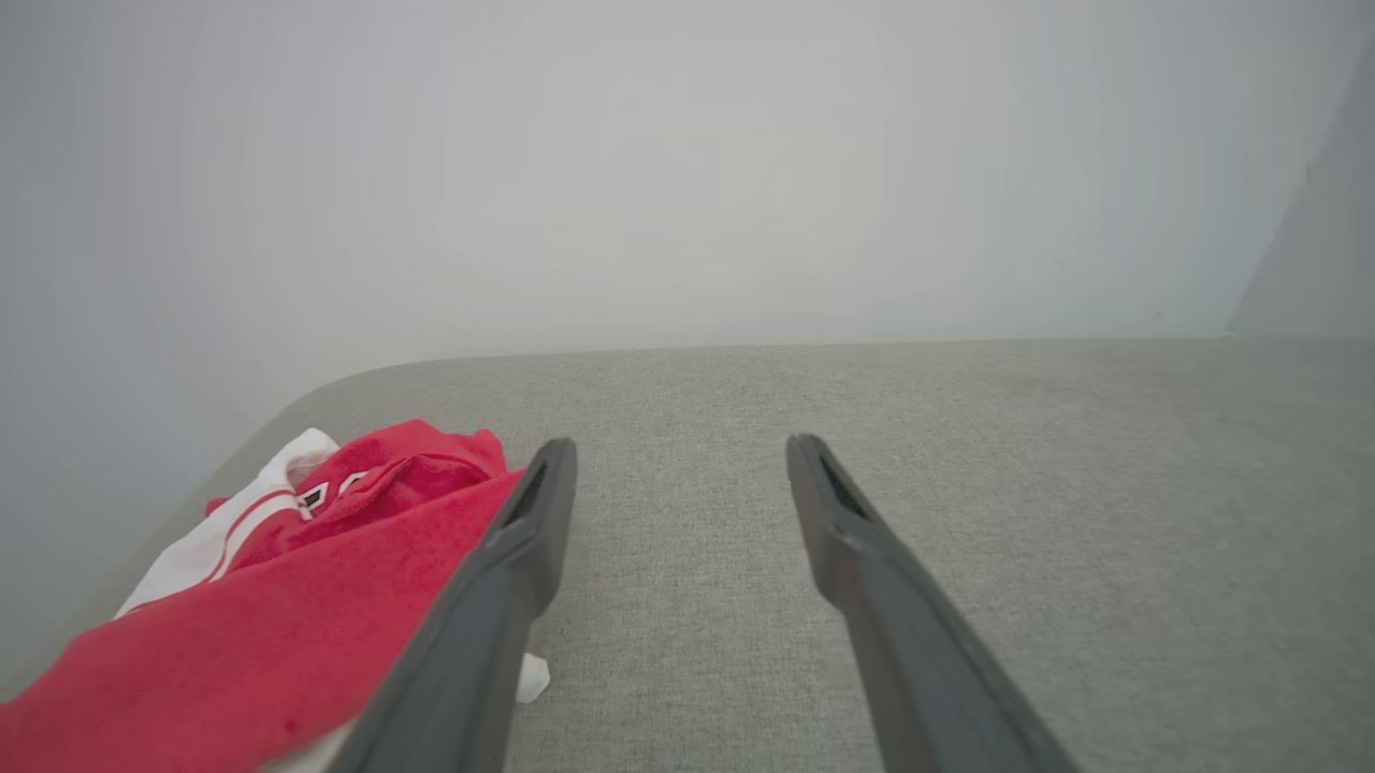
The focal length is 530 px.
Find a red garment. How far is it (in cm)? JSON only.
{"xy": [212, 680], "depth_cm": 15.6}
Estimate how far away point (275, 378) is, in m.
0.633
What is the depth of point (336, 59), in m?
0.462
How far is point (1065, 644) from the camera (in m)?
0.207
